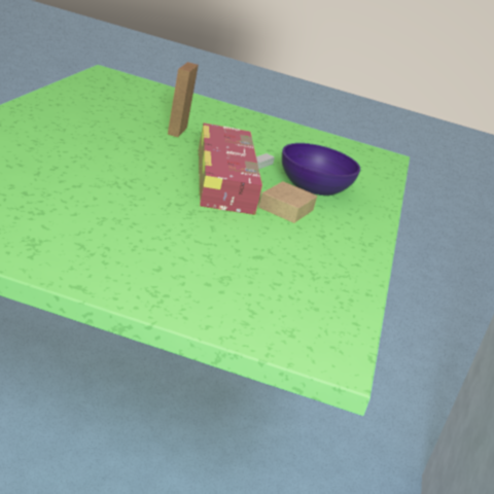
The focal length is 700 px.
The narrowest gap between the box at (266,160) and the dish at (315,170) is 3 cm.
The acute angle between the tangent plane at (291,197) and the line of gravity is 90 degrees.
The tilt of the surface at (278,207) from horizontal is 90 degrees.
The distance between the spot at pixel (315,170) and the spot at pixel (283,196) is 21 cm.
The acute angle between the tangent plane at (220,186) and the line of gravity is 0 degrees.
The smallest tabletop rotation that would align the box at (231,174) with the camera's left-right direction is 86 degrees.
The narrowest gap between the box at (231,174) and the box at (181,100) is 6 cm.
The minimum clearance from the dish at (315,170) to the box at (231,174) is 5 cm.
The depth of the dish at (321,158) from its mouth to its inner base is 5 cm.
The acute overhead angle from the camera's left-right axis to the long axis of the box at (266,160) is 55 degrees.
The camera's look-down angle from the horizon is 28 degrees.
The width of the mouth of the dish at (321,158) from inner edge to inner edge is 14 cm.
